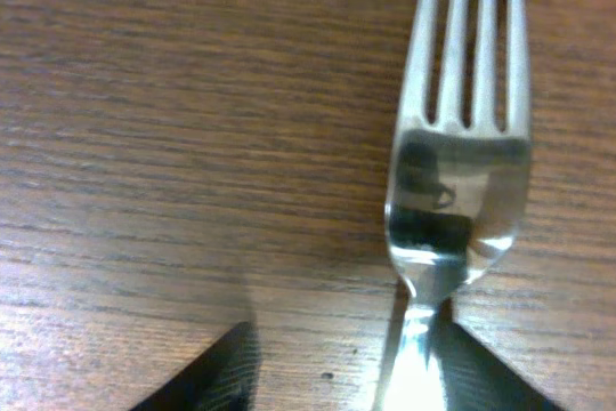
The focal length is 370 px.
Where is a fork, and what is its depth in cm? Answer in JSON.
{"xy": [460, 164], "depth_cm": 7.6}
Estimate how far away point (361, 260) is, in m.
0.091
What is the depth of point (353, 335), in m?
0.097
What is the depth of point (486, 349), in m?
0.076
